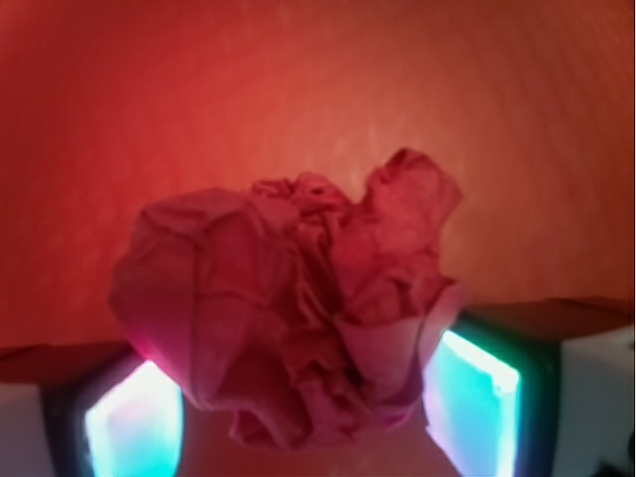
the point at (454, 184) camera range: 8.2 cm
measured depth of the point at (598, 152): 8.1 cm
the point at (449, 118) distance from viewpoint: 8.3 cm
distance from the point at (112, 112) to the point at (529, 117): 11.1 cm
distance between the point at (88, 120) and the point at (449, 118): 9.7 cm
the point at (529, 117) z distance from camera: 8.2 cm
the point at (503, 176) z distance from camera: 8.2 cm
